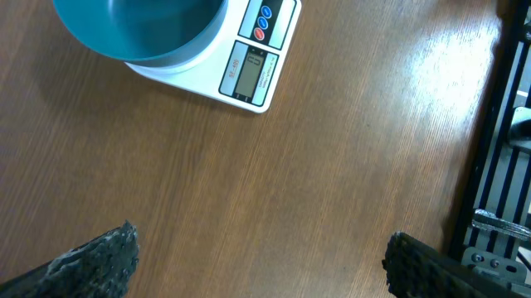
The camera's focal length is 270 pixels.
Is the fingertip distance to the scale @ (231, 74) shorter than 640 millimeters? (yes/no)
Yes
